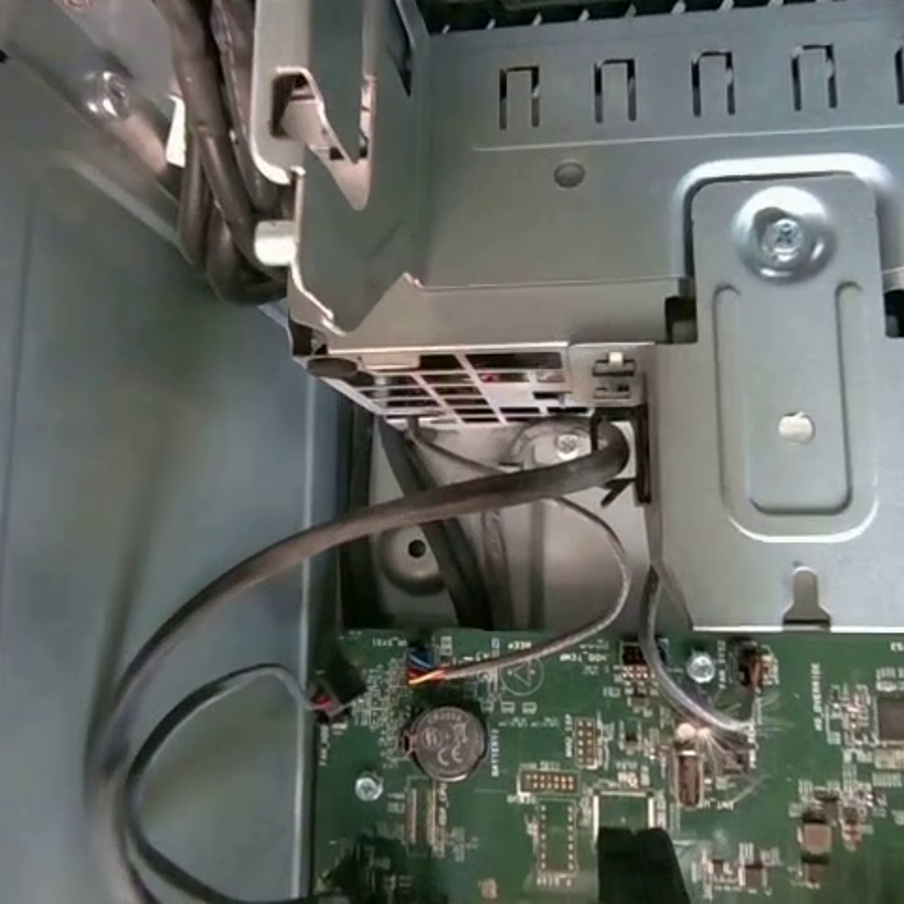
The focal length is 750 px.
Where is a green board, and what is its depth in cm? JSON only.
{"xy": [852, 799], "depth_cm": 20.2}
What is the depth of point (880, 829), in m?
0.200
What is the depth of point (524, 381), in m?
0.169
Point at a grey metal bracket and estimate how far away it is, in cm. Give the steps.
Position in the image: (793, 424)
Opposite edges: (795, 177), (795, 624)
Span in pixels = 624 - 177 = 447 px
Actual span ≈ 8.1 cm
Distance from the camera = focal length · actual span / span in pixels = 750 · 8.1 / 447 = 13.6 cm
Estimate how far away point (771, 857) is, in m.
0.202
